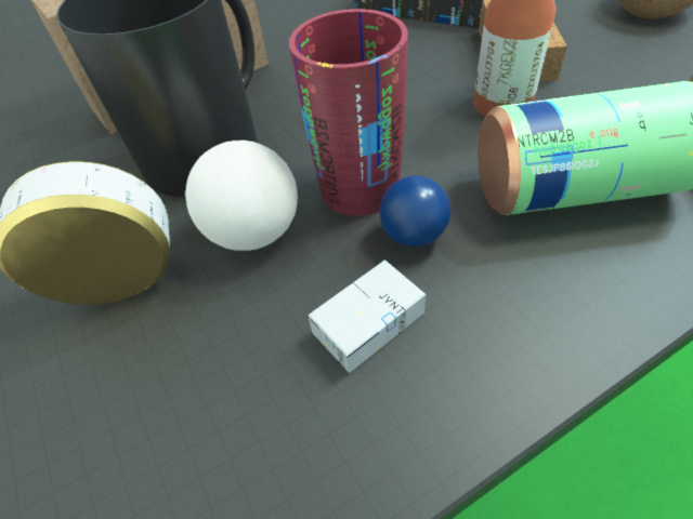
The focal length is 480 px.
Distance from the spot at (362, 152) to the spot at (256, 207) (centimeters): 6.9
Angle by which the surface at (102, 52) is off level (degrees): 90
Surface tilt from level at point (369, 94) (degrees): 89
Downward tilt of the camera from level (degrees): 51
